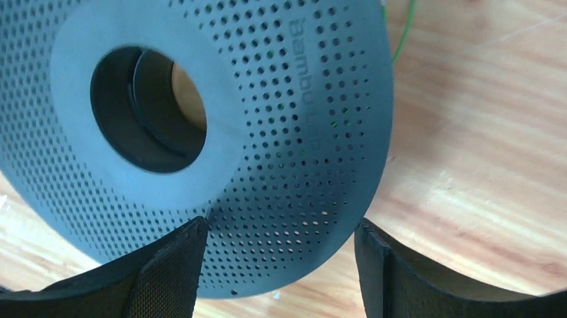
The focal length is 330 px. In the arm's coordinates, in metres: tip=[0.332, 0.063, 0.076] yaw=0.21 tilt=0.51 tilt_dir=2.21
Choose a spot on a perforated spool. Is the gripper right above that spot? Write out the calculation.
Perforated spool: pixel (285, 60)
Going straight down, the gripper lands at: (281, 225)
Offset right in the picture ≈ 0.004 m
Offset up in the picture ≈ 0.071 m
Picture right, in the arm's axes = (cos(yaw), sin(yaw)) = (cos(0.21), sin(0.21)) = (0.978, 0.208)
Picture up, in the arm's axes = (-sin(yaw), cos(yaw)) = (-0.208, 0.978)
Move = offset right · picture right + offset up · picture up = 0.004 · (0.978, 0.208) + 0.071 · (-0.208, 0.978) = (-0.011, 0.070) m
Goal = tip + move = (0.332, 0.063) + (-0.011, 0.070) = (0.321, 0.133) m
Length of the move = √((-0.011)² + 0.070²) = 0.071 m
Lined up (within 0.02 m)? 0.071 ≥ 0.02, so no
